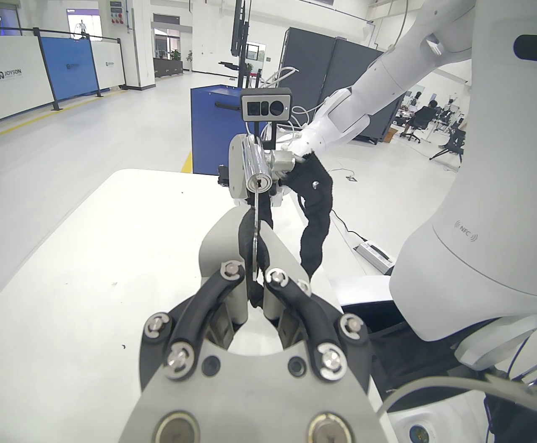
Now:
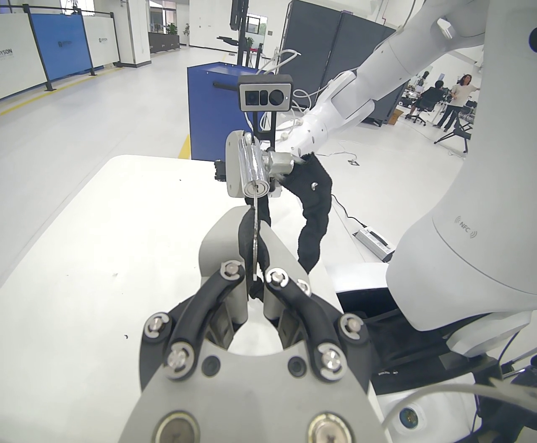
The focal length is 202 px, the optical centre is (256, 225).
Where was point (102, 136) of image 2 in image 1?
[106, 153]
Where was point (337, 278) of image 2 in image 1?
[340, 292]
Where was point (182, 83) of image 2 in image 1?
[185, 104]
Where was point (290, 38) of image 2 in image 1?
[288, 61]
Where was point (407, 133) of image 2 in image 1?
[402, 150]
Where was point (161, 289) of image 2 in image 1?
[161, 298]
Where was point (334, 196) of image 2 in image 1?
[334, 212]
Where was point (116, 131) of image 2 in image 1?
[119, 149]
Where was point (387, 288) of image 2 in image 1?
[391, 301]
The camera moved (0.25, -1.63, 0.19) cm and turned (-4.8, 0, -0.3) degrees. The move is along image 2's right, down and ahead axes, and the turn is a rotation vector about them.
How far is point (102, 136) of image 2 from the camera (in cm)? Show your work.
In image 1: (106, 153)
Lens distortion: too large to triangulate
Depth ≈ 200.7 cm
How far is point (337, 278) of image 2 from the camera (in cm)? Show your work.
In image 1: (340, 292)
Lens distortion: small
Corrected for the turn = (340, 292) rotated by (4.8, 0, 0.3) degrees = (338, 274)
Shift in y = 274 - 278 = -4 px, too small to triangulate
Depth ≈ 75.6 cm
